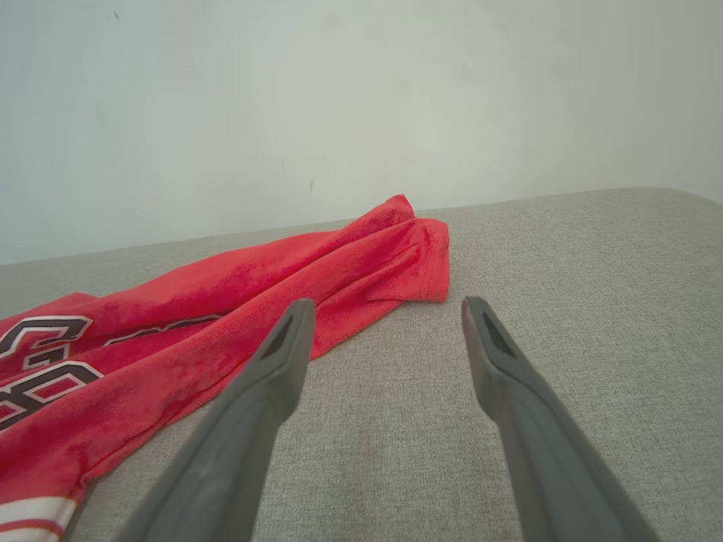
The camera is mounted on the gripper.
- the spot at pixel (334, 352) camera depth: 229 mm.
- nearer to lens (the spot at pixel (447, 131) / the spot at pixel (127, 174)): The spot at pixel (447, 131).
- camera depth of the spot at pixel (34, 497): 167 mm.
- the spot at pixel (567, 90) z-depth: 474 mm.
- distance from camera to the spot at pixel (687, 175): 498 mm.
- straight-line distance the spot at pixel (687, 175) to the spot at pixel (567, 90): 231 mm.
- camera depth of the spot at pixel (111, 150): 581 mm.
